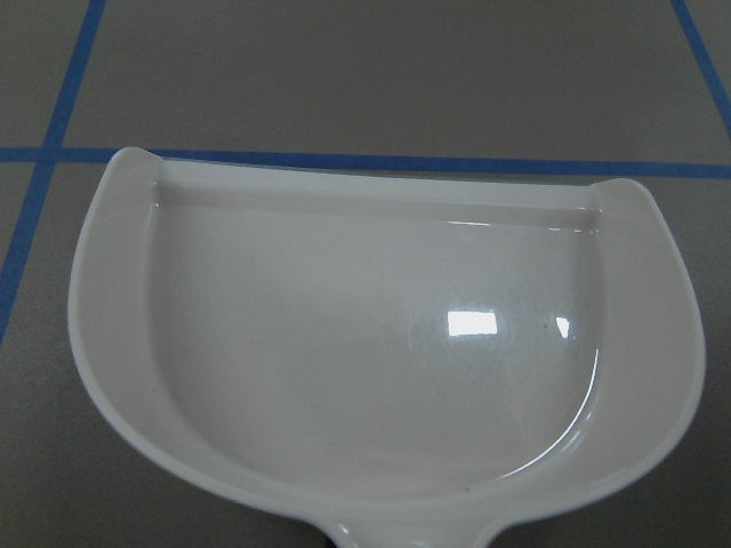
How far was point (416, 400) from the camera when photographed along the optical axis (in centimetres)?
22.4

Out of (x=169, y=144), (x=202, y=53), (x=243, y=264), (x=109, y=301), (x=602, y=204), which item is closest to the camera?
(x=109, y=301)

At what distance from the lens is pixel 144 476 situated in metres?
0.215

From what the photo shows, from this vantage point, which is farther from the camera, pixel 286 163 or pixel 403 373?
pixel 286 163

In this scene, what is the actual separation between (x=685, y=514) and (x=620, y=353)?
7.0cm

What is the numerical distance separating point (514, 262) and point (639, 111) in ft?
0.489

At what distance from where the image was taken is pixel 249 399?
22.3cm

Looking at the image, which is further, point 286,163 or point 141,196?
point 286,163

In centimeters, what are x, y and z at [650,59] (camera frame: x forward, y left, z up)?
(34.4, -18.5, 14.1)

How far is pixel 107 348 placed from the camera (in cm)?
20.2

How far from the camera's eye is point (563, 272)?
25.5cm

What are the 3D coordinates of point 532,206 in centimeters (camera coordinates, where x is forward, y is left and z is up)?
(26.2, -8.2, 3.5)

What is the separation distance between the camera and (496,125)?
0.311 metres

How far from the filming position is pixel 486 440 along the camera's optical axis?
221mm

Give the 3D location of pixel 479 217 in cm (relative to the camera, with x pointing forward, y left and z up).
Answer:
(26.2, -5.6, 2.9)

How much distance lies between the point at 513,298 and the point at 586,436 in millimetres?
66

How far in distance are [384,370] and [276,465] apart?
0.058 m

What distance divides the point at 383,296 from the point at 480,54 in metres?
0.189

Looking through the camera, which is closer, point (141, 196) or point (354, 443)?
point (354, 443)

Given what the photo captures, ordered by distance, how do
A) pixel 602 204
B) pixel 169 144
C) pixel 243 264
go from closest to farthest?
pixel 243 264 < pixel 602 204 < pixel 169 144

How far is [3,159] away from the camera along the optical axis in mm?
281

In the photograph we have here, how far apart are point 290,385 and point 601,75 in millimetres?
272

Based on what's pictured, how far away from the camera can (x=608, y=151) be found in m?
0.307
